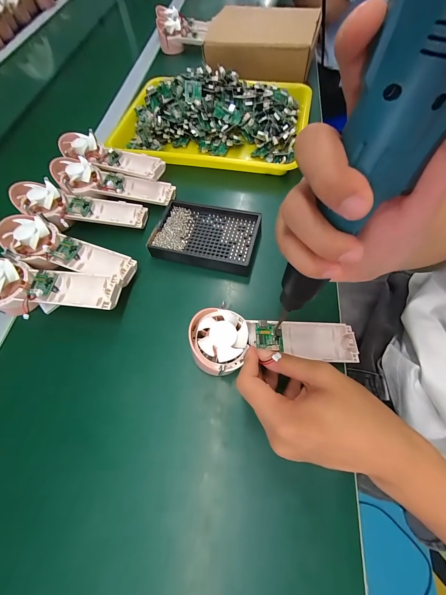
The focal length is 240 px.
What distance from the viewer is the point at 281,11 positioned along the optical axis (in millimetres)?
502

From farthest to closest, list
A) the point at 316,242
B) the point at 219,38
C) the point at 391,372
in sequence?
the point at 219,38, the point at 391,372, the point at 316,242

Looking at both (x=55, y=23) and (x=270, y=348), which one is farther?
(x=55, y=23)

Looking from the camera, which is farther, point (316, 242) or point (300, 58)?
point (300, 58)

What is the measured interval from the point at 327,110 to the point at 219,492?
1.078m

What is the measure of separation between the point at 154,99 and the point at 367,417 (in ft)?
1.848

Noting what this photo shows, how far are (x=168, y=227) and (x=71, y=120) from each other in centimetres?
62.3

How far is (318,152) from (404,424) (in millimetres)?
200

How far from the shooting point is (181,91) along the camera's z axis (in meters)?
0.422

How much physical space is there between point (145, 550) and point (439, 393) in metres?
0.333

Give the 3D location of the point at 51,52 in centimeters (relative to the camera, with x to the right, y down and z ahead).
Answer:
(-60.2, -86.1, 85.1)

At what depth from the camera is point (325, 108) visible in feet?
2.685

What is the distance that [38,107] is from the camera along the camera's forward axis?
2.016 feet

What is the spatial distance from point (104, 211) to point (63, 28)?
0.992 m

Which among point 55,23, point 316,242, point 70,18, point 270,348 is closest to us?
point 316,242

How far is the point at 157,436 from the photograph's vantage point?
257 mm

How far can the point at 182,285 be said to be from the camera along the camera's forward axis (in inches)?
12.99

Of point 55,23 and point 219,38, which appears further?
point 55,23

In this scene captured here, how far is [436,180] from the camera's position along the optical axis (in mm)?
117

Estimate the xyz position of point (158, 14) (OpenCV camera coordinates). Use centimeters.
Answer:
(-15.2, -66.7, 57.1)

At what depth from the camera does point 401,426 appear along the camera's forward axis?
0.181 m

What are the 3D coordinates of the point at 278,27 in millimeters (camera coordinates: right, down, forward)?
(120, -583, 523)

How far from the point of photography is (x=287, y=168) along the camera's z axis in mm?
369
